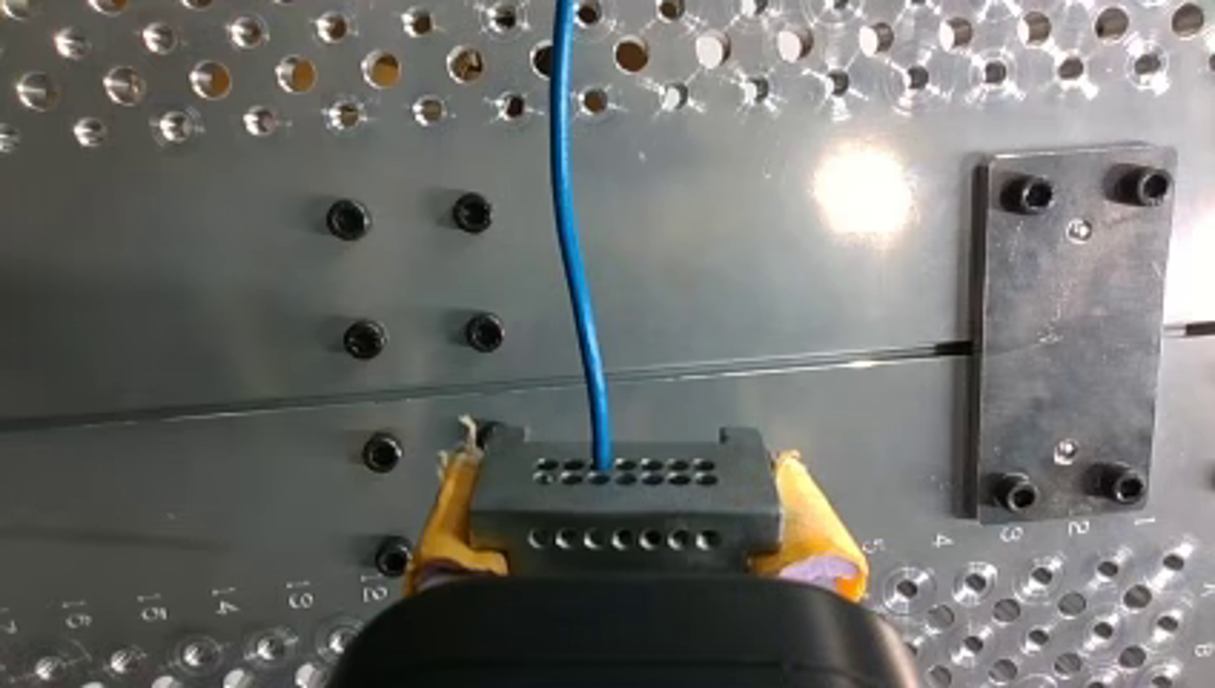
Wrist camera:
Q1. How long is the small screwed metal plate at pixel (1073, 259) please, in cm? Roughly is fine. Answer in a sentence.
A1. At full length, the small screwed metal plate at pixel (1073, 259) measures close to 10 cm.

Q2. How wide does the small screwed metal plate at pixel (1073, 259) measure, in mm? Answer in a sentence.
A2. The small screwed metal plate at pixel (1073, 259) is roughly 48 mm across.

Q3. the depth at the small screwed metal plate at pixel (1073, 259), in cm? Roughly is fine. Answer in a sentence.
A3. The small screwed metal plate at pixel (1073, 259) sits 22 cm from the camera.

